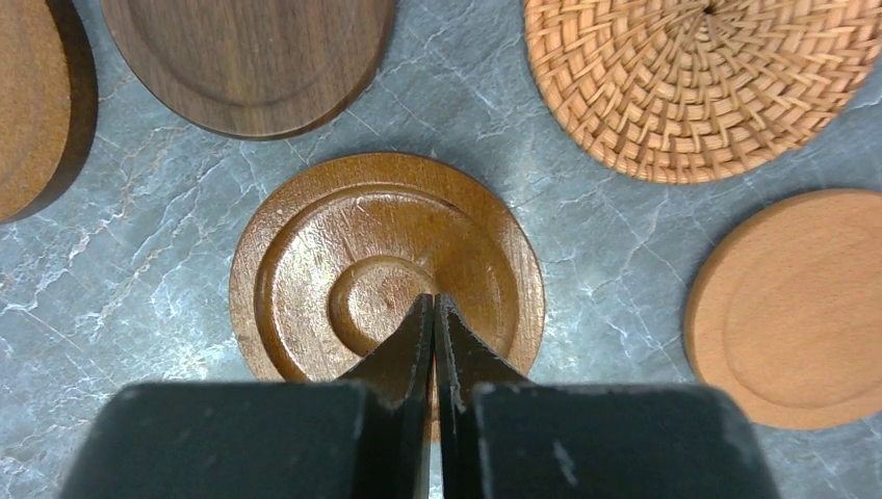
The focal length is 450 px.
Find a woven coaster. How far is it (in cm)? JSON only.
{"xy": [690, 87], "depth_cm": 14.0}
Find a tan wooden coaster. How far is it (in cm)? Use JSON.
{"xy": [381, 229], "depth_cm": 15.0}
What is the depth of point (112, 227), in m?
0.16
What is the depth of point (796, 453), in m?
0.18
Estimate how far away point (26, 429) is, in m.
0.19
